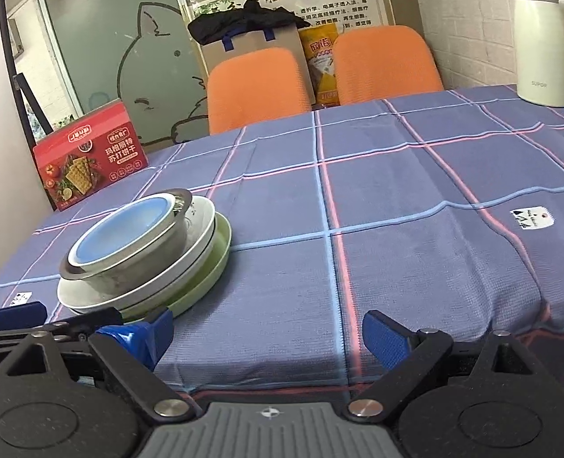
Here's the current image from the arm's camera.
Need depth of the red cracker box from the camera. In cm, please. A rough figure will do. Number only.

60

nearer the camera? the spot at (x=517, y=267) or the green plate

spot at (x=517, y=267)

Work out how much farther the blue bowl at (x=122, y=235) lies from the camera than the spot at (x=57, y=433) does. In cm, please. A rough figure will do. Number only.

28

